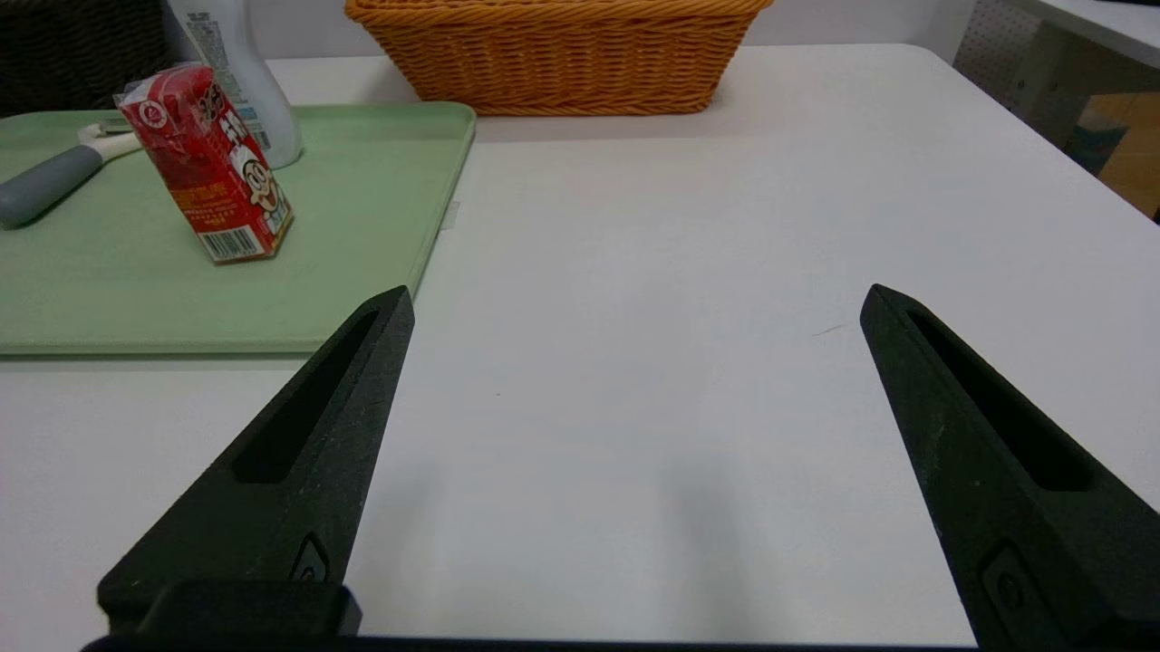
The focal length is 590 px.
**Question:** If the photo were mistakenly rotated 180 degrees and then flipped left-to-right, which side of centre would the green tray near (x=114, y=288) be on, left or right?
**Answer:** Left.

**Question:** Which half of the photo, right or left, would you crop off to get rid of the part of the green tray near (x=114, y=288)?
**Answer:** Left.

**Question:** If the red carton near (x=199, y=143) were pushed to the right in the image, would it end up nearer the photo's centre?
**Answer:** Yes.

